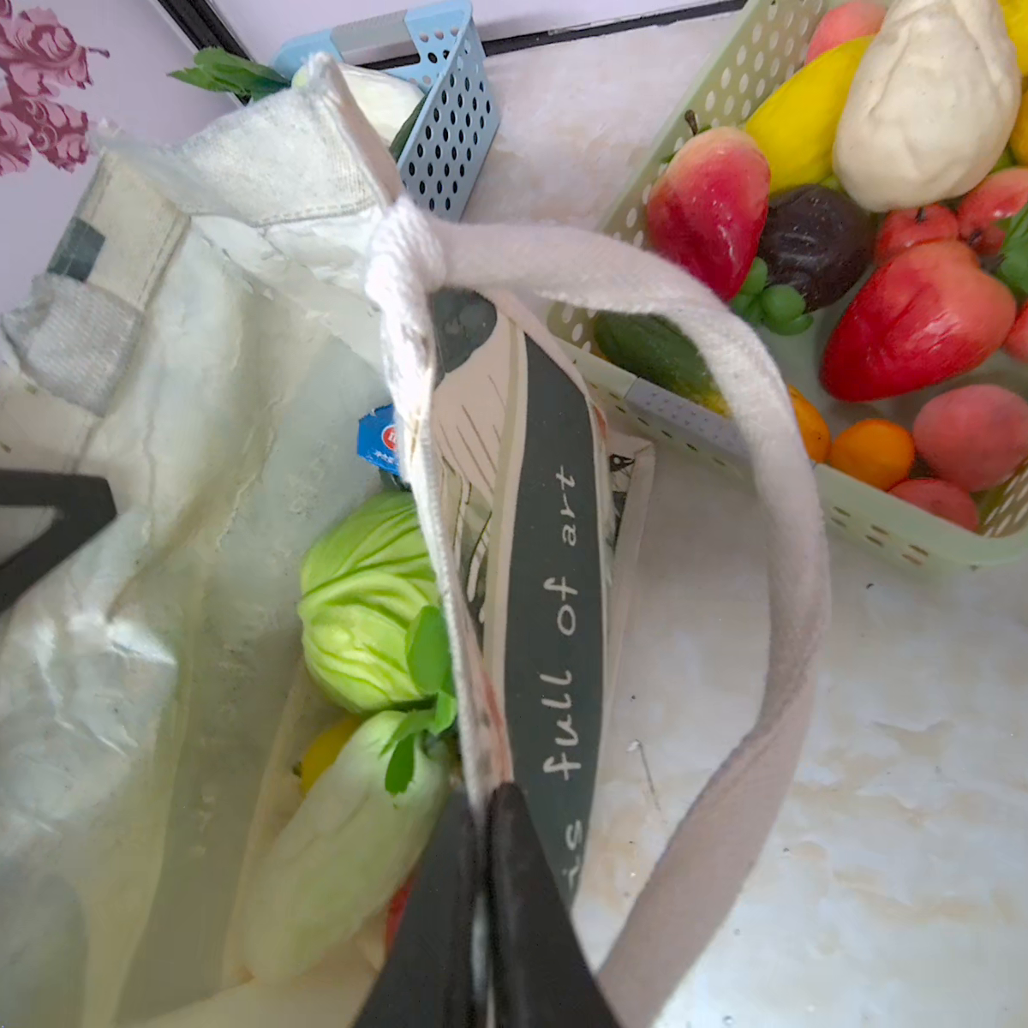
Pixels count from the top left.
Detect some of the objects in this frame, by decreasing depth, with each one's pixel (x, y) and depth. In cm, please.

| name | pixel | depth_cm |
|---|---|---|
| blue plastic basket | [445, 153] | 42.5 |
| red apple | [901, 230] | 27.7 |
| red strawberry | [707, 212] | 26.8 |
| small orange fruit | [880, 453] | 25.4 |
| red apple | [931, 315] | 24.5 |
| green cabbage | [366, 583] | 24.2 |
| pink peach | [941, 499] | 23.6 |

